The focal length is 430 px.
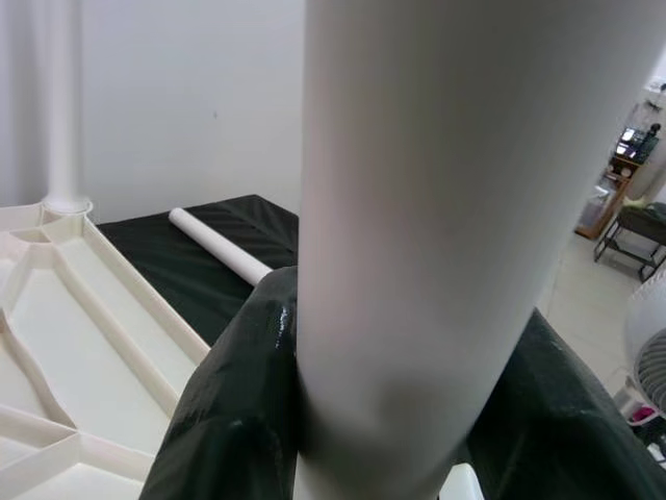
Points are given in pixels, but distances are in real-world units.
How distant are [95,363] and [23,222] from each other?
20.9 cm

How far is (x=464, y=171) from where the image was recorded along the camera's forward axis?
5.3 centimetres

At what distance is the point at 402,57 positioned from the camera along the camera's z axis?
0.160 ft

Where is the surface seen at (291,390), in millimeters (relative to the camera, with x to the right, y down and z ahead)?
(-7, 20, 60)

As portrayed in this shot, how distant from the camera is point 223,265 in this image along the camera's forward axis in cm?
54.3

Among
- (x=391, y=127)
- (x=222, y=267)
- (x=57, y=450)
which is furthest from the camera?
(x=222, y=267)

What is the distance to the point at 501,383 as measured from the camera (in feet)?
0.193

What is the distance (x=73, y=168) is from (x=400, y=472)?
20.61 inches

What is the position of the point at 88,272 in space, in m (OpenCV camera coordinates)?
(-0.267, 0.022, 0.435)

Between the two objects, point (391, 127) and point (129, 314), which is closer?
point (391, 127)

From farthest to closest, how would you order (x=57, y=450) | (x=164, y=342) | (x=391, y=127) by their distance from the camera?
(x=164, y=342) → (x=57, y=450) → (x=391, y=127)

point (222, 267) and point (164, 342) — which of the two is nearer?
point (164, 342)

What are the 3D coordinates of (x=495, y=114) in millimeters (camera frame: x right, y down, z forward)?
(18, -16, 50)

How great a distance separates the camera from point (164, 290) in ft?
1.481

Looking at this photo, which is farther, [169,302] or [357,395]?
[169,302]

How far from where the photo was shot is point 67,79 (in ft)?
1.422

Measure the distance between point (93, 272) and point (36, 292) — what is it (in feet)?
0.185

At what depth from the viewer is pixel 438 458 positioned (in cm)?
6.2

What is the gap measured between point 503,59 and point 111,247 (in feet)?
1.649

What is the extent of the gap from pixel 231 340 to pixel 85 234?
504 millimetres

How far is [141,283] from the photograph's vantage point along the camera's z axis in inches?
17.06

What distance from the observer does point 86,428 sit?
11.61 inches
